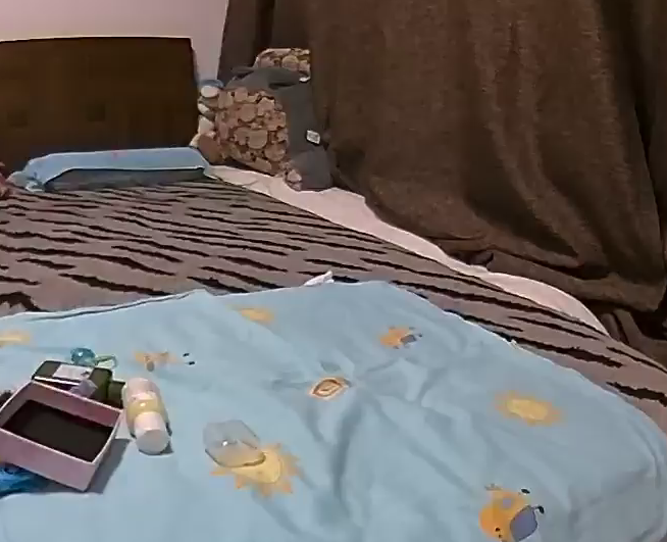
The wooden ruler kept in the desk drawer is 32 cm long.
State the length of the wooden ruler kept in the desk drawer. The wooden ruler is 32 cm long.
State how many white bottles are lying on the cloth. There is one white bottle lying on the cloth.
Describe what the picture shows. A bed with a dark striped cover has a light blue sun-patterned cloth spread over it, with an open box, a bottle and other small items on top, and a brown curtain hanging behind.
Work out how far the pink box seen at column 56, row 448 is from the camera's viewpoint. 38.1 centimetres
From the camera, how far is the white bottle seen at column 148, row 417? 42.8 centimetres
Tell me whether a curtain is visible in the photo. Yes, a curtain is visible.
